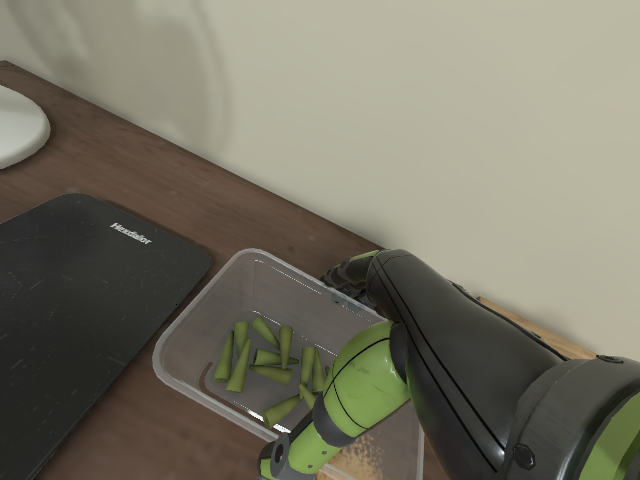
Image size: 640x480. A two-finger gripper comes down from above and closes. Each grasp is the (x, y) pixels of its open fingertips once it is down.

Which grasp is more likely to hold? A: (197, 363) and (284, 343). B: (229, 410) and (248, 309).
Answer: B

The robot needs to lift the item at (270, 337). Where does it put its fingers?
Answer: [[241, 410], [262, 311]]

